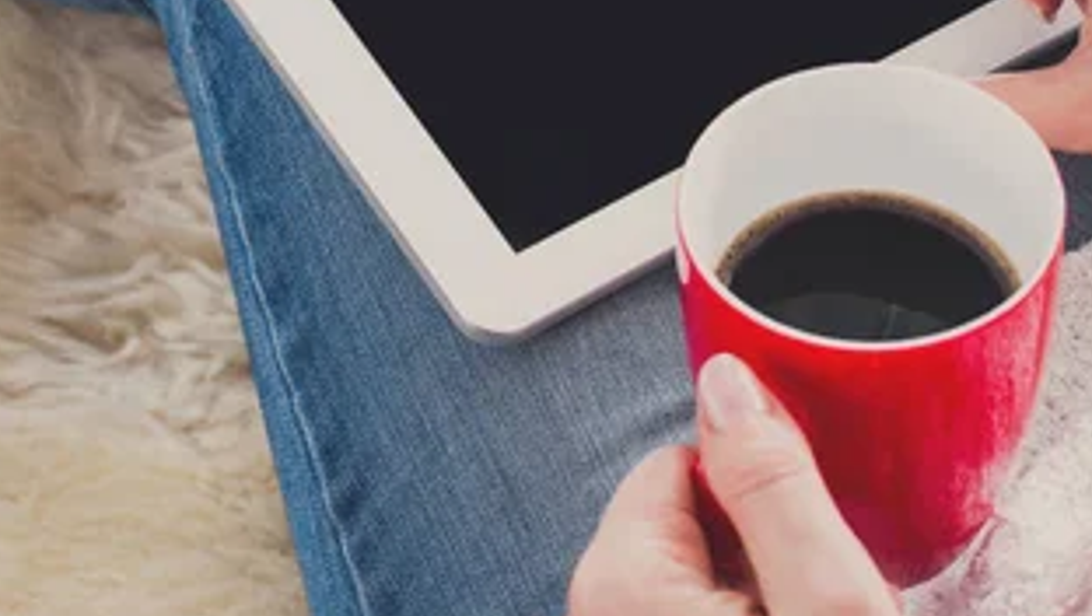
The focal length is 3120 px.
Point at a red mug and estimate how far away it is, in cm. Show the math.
Position in the image: (897, 390)
Endpoints: (834, 68), (943, 568)
Apparent size = √((943 - 834)² + (568 - 68)²) = 512 px
Physical size ≈ 11.7 cm
Depth = focal length · physical size / apparent size = 3120 · 11.7 / 512 = 71.3 cm
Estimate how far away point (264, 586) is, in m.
1.000
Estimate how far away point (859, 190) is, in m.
0.729
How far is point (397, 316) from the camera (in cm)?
85.2
